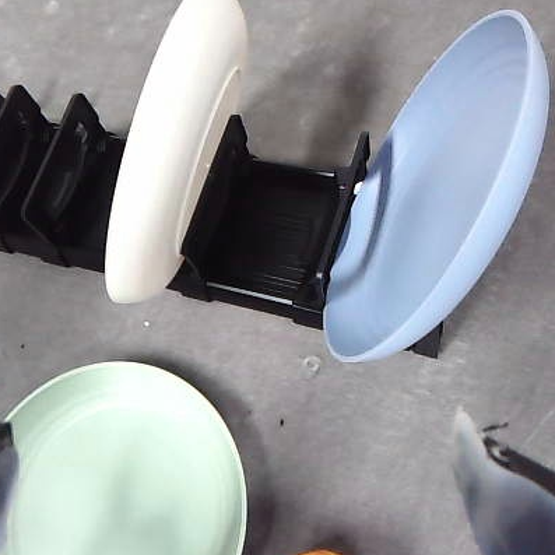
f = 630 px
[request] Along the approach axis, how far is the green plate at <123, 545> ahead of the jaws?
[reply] 8.6 inches
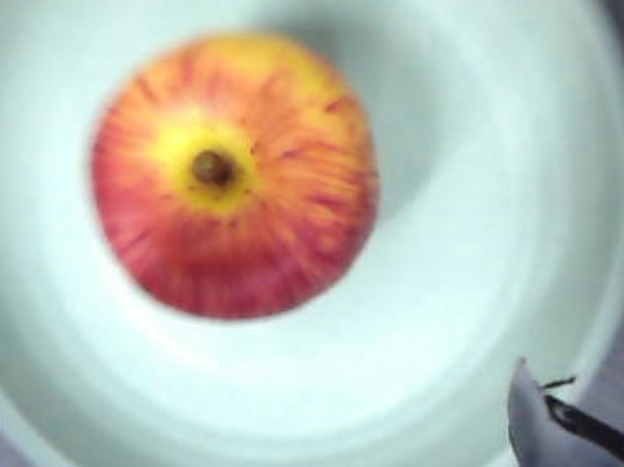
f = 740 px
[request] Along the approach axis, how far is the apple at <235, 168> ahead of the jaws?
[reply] 1.9 inches
